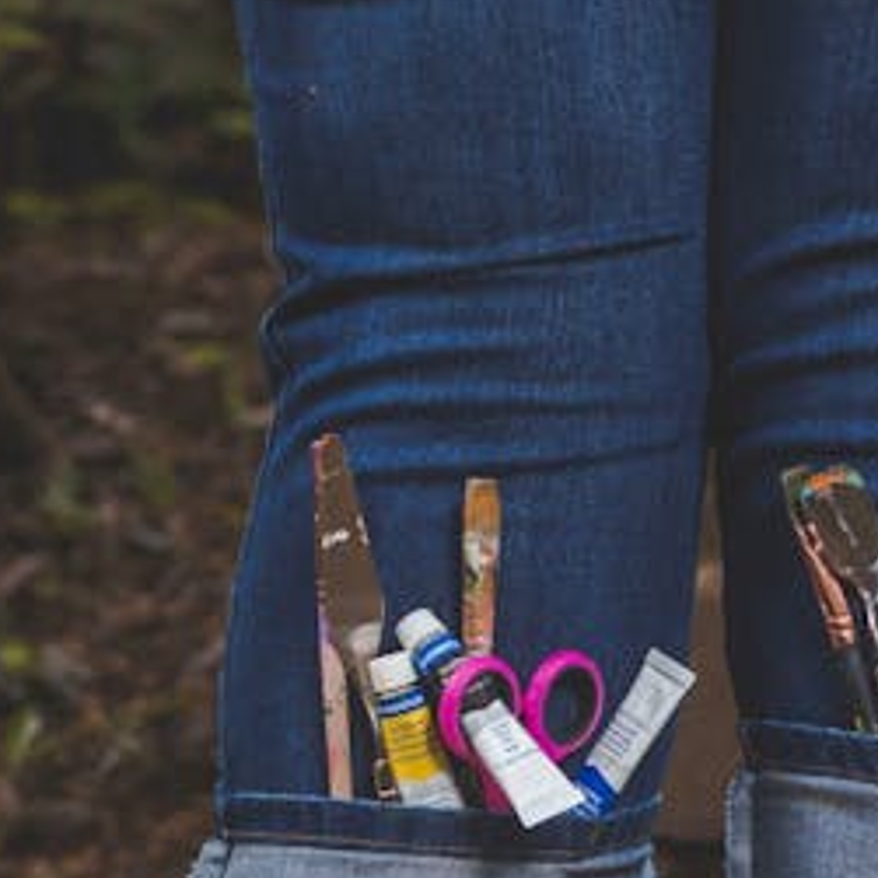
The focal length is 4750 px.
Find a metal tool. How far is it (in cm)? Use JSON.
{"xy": [348, 585], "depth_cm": 185.2}
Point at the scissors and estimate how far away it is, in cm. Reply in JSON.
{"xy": [529, 704], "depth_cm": 185.0}
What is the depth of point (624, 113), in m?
1.838
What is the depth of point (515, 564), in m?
1.849
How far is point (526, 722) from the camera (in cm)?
184.8
